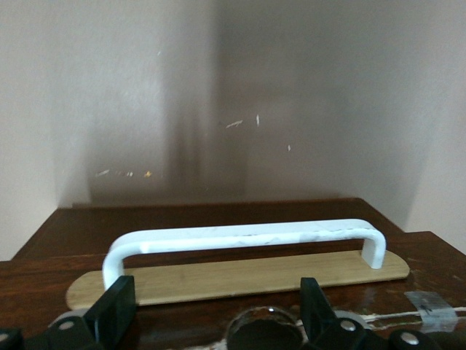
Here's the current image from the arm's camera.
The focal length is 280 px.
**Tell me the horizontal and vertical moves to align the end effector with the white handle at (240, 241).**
1.3 centimeters right, 2.9 centimeters up

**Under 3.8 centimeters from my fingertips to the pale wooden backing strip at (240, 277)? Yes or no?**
Yes

